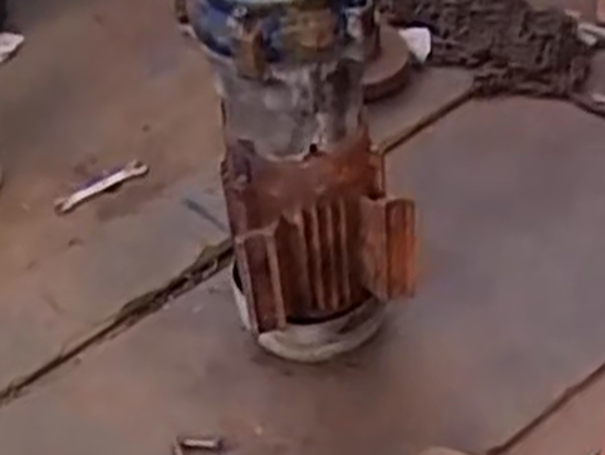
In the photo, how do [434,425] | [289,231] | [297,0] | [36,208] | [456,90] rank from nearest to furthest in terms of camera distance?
[297,0]
[289,231]
[434,425]
[36,208]
[456,90]

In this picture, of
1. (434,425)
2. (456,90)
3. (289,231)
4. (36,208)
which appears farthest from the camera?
(456,90)

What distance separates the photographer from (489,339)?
3.884ft

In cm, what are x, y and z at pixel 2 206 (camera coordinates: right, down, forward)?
(-42.4, -2.9, 147.2)

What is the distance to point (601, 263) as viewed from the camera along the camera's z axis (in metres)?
1.367

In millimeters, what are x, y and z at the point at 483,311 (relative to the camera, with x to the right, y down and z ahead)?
(205, 95, 1191)

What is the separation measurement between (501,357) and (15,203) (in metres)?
0.718

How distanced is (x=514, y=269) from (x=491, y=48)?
47.5 cm

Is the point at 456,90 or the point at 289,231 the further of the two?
the point at 456,90

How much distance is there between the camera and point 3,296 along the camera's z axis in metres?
1.326

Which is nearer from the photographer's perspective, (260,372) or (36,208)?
(260,372)

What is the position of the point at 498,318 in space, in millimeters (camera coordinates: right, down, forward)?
(222, 103, 1188)

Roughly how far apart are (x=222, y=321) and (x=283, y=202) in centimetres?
31.0

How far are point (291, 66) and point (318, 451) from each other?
0.444 metres

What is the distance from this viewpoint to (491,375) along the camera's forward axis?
3.894 ft

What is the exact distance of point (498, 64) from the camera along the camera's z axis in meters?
1.653

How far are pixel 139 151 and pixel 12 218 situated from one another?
0.239 metres

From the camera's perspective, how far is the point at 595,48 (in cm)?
165.1

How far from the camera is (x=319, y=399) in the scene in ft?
3.898

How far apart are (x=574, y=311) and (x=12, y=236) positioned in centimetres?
74.6

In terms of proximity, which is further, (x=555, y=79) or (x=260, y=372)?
(x=555, y=79)

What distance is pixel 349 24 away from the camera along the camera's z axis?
35.80 inches

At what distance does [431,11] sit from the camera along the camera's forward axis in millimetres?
1827
